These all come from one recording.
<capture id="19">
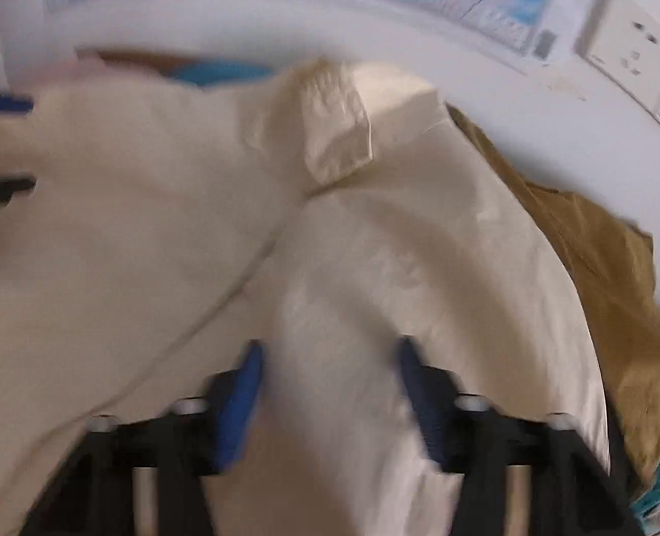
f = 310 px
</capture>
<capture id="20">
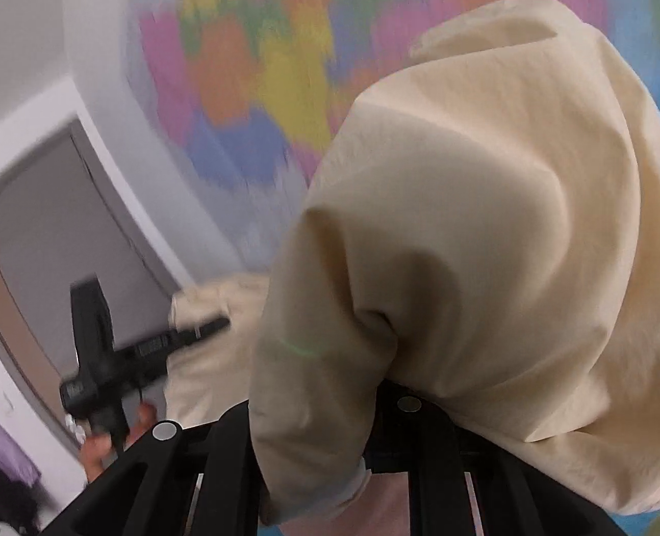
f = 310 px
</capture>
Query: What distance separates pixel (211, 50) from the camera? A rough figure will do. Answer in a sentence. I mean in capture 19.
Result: Measured from the camera, pixel (211, 50) is 294mm away.
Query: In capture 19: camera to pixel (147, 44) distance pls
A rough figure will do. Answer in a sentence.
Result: The camera depth at pixel (147, 44) is 323mm.
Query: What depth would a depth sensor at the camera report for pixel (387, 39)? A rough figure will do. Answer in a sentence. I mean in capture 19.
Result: The depth of pixel (387, 39) is 211mm.
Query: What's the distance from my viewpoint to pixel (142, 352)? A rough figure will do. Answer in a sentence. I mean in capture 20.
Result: Relative to the camera, pixel (142, 352) sits at a depth of 218mm.
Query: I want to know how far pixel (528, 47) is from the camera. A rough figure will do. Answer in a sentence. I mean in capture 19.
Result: Looking through the camera, pixel (528, 47) is about 158mm away.
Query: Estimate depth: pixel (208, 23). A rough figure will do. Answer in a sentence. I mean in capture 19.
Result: The distance from the camera to pixel (208, 23) is 272mm.
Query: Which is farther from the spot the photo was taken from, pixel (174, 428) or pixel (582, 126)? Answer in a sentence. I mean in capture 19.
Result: Between pixel (174, 428) and pixel (582, 126), the one lying at greater depth is pixel (582, 126).
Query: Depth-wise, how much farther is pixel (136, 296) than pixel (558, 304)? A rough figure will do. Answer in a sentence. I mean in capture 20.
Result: Relative to the camera, pixel (136, 296) is deeper than pixel (558, 304) by 1000mm.
